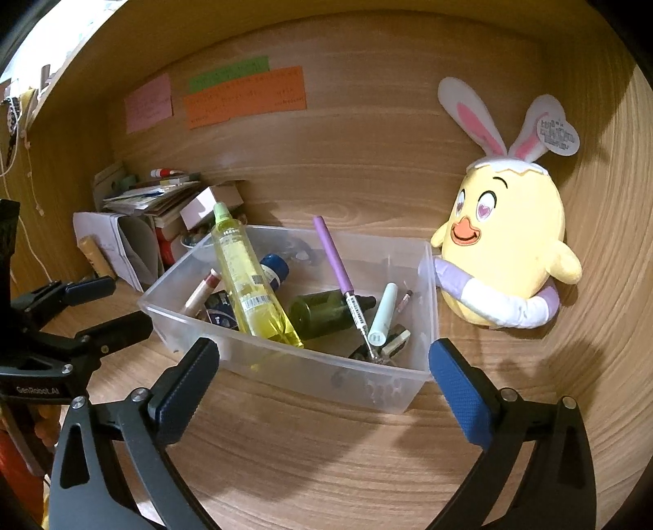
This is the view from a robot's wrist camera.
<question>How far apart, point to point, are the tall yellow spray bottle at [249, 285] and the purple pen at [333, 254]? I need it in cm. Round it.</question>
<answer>Around 9 centimetres, point to point.</answer>
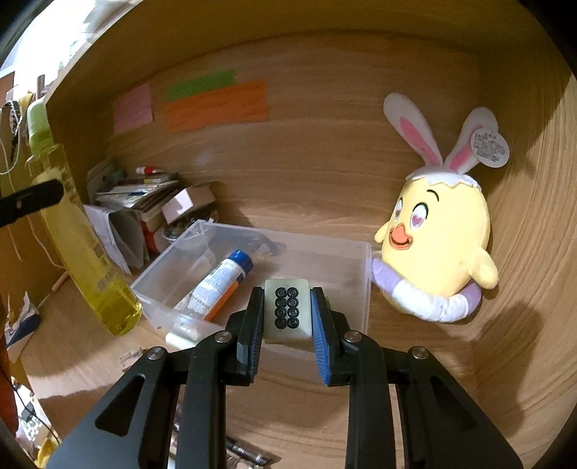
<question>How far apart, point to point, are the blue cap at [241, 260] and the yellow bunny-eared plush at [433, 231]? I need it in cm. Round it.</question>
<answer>Around 24 centimetres, point to point.</answer>
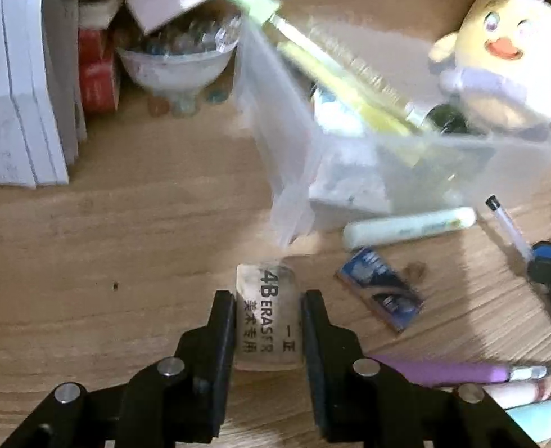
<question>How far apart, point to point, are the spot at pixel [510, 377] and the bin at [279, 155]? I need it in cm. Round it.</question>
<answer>Around 19 centimetres, point to point.</answer>
